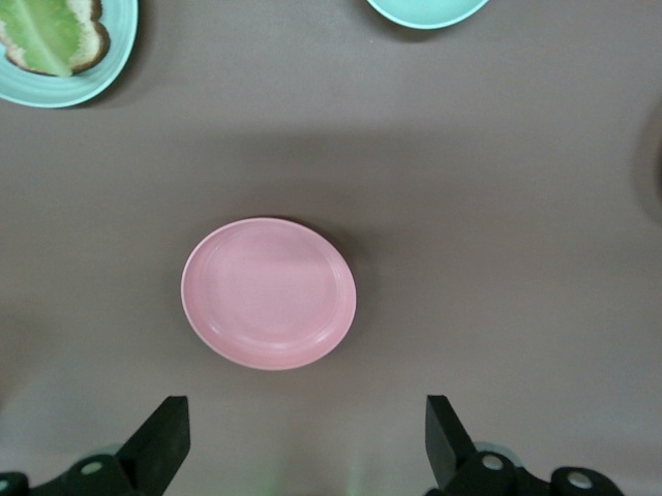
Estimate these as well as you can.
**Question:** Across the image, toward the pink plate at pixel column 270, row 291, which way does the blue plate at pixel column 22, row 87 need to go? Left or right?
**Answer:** Right.

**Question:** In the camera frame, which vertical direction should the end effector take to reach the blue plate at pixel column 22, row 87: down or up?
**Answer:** Up.

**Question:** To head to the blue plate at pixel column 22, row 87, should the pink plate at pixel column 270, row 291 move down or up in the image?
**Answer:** Up.

